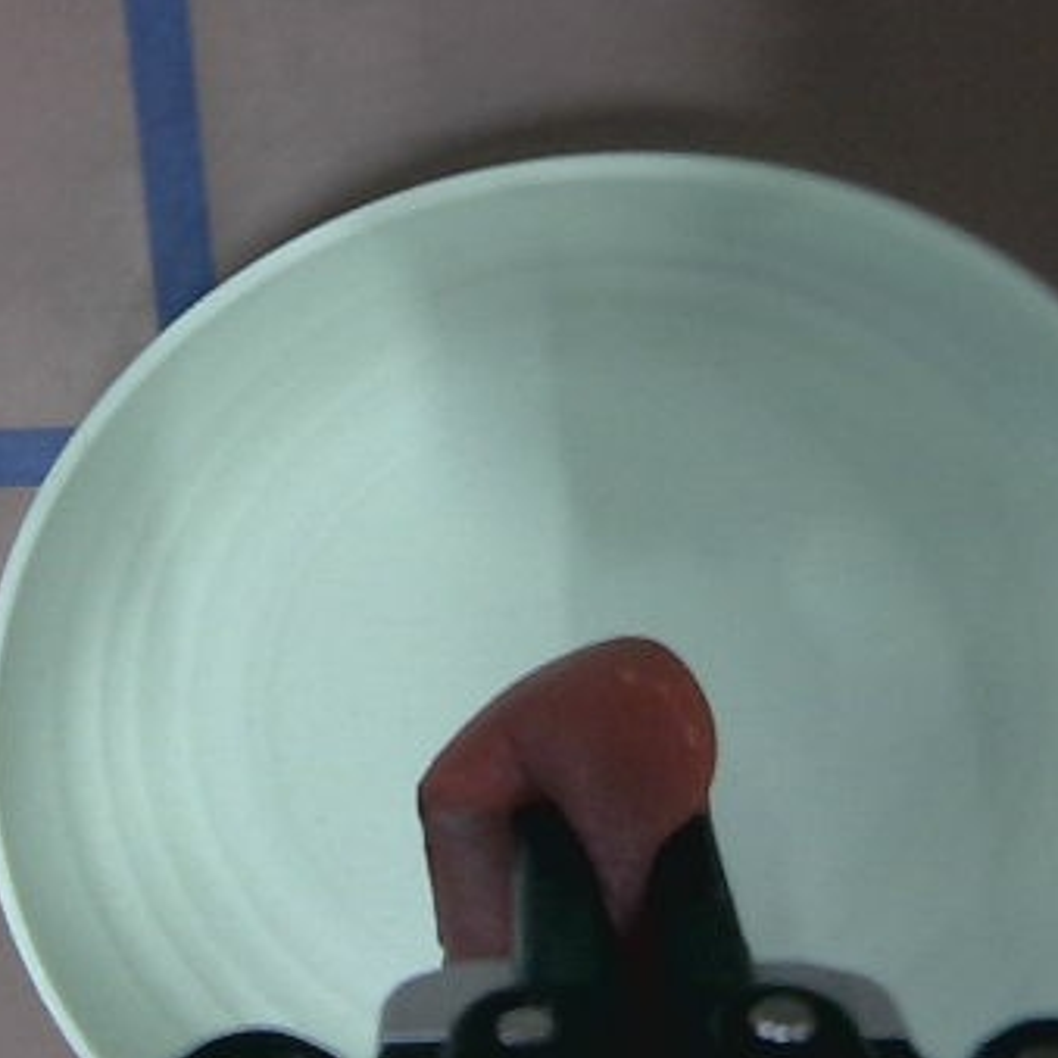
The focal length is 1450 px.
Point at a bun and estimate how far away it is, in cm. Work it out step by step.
Position in the image: (588, 747)
Opposite edges: (426, 828), (715, 761)
Apparent size = √((715 - 426)² + (828 - 761)²) = 297 px
Physical size ≈ 3.2 cm
Depth = focal length · physical size / apparent size = 1450 · 3.2 / 297 = 15.6 cm
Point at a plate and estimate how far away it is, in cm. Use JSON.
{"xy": [803, 447], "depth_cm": 23.2}
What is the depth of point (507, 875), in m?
0.15
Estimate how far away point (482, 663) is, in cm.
24.6
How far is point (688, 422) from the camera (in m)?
0.23
